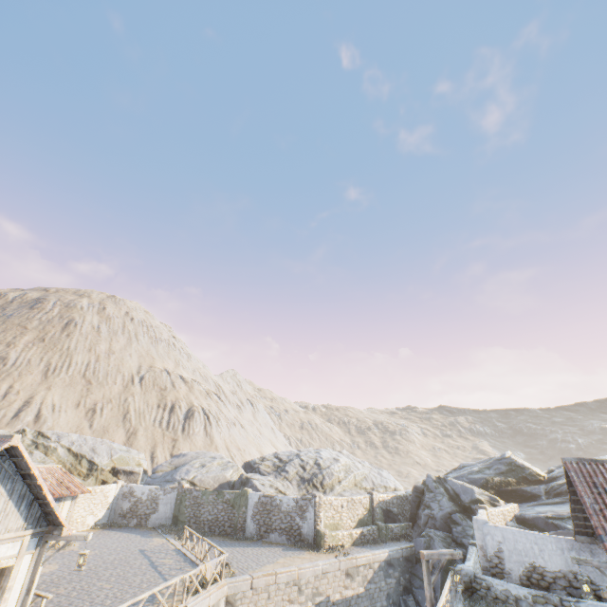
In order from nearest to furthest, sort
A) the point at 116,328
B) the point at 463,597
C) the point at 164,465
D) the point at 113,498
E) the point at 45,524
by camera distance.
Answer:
the point at 45,524 → the point at 463,597 → the point at 113,498 → the point at 164,465 → the point at 116,328

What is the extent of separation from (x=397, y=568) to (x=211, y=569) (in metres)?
14.2

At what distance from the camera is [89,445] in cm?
3022

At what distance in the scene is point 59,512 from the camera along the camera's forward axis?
1084cm

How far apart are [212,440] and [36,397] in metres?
28.3

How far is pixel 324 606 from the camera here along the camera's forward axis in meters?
17.3

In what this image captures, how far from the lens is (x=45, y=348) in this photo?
59.2 metres

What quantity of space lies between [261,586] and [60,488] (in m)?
14.4

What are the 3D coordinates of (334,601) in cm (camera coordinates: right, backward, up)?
(180, -1770, -1740)

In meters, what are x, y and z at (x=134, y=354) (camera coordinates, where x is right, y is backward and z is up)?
(-41.07, -73.62, -12.31)

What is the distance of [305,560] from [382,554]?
5.66 meters

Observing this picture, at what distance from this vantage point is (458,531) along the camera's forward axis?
70.3ft

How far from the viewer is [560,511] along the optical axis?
20.6 meters

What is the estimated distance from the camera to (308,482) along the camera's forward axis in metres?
30.1

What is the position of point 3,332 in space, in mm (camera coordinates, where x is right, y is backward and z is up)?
(-58818, -59469, -5668)

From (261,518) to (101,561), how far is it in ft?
34.2

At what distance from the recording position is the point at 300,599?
1664 centimetres

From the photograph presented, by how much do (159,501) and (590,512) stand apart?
2923 centimetres

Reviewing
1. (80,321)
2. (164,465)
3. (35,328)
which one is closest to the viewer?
(164,465)

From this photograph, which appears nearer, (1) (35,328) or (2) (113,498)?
(2) (113,498)

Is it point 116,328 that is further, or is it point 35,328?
point 116,328

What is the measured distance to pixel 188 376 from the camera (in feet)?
260

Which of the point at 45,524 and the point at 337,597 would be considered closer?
the point at 45,524
